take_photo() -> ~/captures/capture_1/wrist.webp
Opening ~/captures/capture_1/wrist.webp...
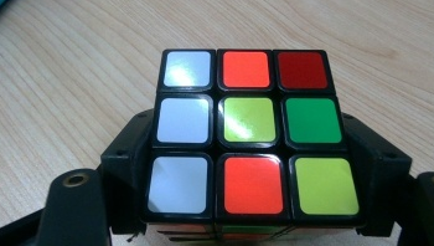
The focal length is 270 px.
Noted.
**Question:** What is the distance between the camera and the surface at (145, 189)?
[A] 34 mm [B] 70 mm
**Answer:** B

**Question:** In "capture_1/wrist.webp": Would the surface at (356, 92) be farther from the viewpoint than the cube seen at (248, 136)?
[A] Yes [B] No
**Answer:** A

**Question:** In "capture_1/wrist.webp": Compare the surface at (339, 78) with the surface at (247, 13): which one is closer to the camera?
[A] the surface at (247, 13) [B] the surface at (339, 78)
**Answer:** B

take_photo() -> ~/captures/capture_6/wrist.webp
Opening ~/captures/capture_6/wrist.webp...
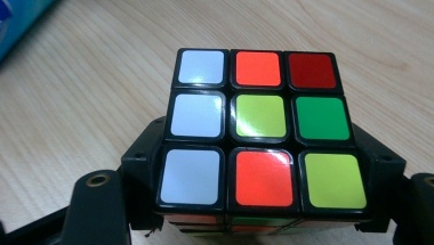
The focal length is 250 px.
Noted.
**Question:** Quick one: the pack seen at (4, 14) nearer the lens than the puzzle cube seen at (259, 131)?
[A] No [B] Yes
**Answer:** A

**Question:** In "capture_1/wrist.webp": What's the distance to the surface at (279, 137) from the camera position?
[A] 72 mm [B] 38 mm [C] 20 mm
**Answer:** A

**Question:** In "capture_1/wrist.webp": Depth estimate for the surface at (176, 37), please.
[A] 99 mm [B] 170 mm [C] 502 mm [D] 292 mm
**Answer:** B

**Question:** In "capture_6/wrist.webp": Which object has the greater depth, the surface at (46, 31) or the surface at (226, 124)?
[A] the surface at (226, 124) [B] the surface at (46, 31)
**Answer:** B

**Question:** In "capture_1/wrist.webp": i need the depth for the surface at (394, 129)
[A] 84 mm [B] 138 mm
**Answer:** B

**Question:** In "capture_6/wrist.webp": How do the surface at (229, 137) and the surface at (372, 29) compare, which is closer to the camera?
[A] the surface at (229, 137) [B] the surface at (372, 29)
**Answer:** A

